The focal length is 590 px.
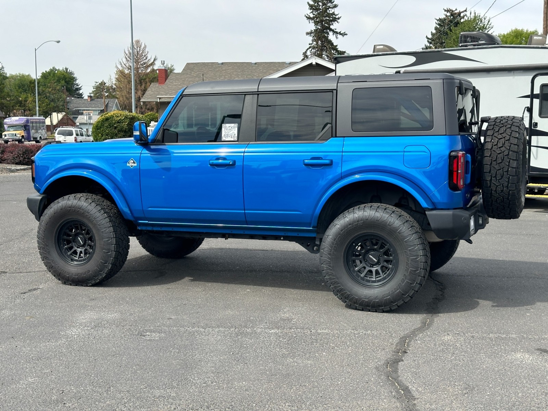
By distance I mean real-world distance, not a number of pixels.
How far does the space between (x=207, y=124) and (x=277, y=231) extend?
4.19 ft

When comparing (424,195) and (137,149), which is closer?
(424,195)

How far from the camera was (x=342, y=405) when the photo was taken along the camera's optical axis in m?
3.40

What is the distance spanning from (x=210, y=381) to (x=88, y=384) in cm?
75

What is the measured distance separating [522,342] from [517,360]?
0.42m

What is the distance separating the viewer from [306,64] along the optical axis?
29641 mm

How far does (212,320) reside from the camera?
16.4 feet

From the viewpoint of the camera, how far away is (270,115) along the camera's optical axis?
18.6 feet

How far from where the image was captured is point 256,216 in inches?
220

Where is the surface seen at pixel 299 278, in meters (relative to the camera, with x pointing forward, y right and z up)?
(6.51, 0.29, -0.81)

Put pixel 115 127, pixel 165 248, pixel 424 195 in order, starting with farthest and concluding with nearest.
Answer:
pixel 115 127 > pixel 165 248 > pixel 424 195

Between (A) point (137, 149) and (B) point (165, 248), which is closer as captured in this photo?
(A) point (137, 149)

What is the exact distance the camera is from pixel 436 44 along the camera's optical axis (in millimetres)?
71062

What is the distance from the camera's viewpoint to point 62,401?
3.43 metres

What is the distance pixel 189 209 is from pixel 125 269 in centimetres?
162

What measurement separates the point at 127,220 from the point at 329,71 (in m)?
25.6

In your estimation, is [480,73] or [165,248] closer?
[165,248]

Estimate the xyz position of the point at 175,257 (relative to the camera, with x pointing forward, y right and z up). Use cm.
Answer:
(745, -125, -65)

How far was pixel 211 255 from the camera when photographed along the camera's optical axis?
7.75m

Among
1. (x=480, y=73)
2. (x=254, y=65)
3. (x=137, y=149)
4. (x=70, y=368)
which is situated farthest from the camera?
(x=254, y=65)

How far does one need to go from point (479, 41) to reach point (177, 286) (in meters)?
9.62

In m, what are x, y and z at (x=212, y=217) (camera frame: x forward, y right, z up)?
(5.73, -0.60, -0.12)

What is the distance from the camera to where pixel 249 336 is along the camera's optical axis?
457 cm
